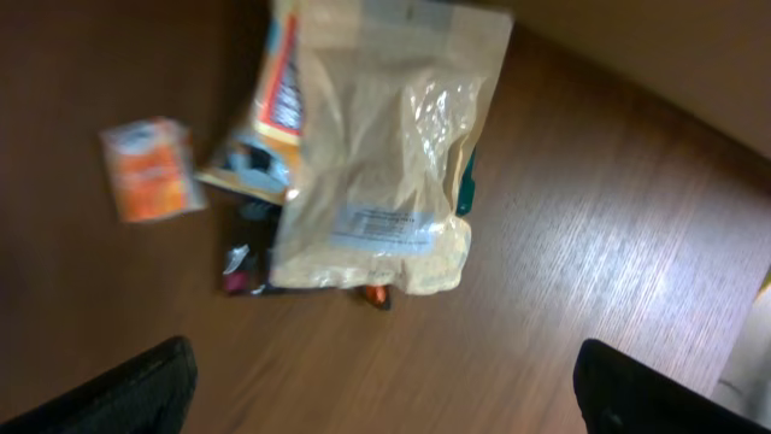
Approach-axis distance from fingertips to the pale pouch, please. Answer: Approximately 0.268 metres.
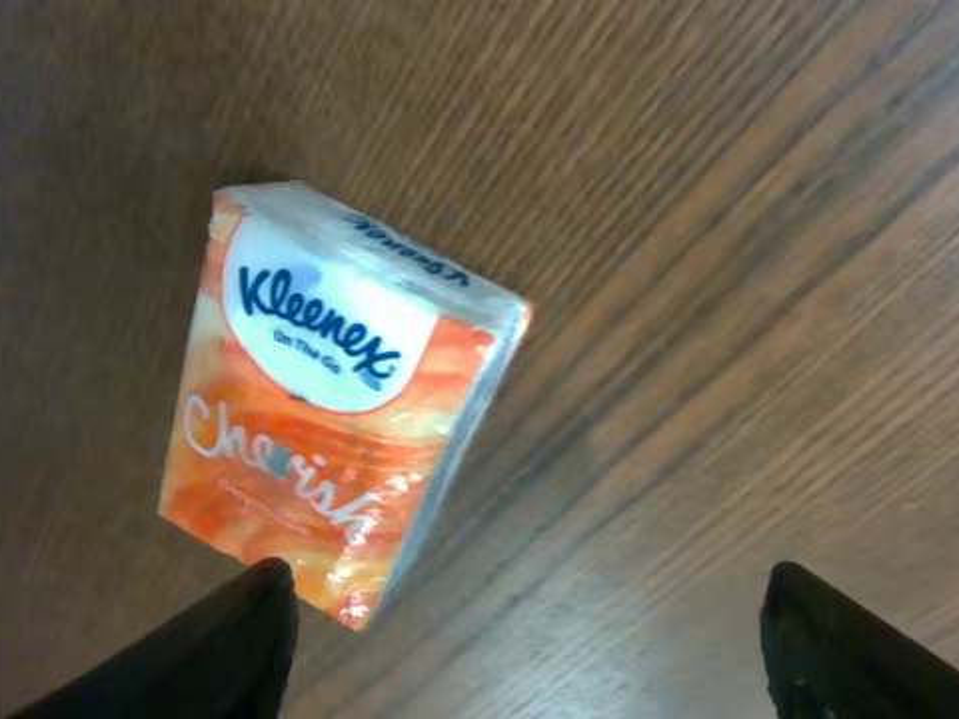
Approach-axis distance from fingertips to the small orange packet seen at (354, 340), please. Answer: Approximately 0.025 metres.
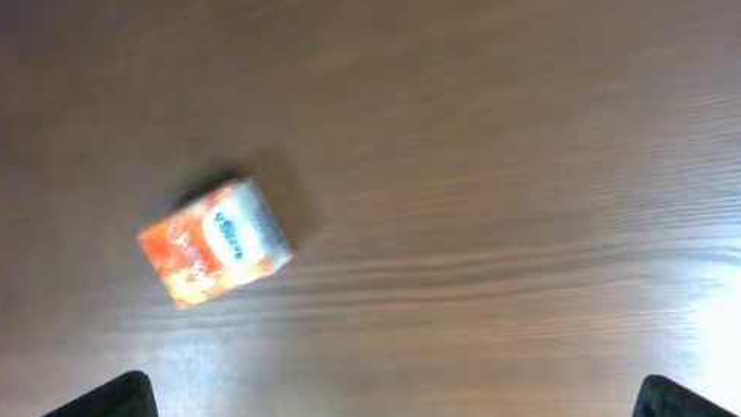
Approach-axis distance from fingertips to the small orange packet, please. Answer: Approximately 0.171 metres.
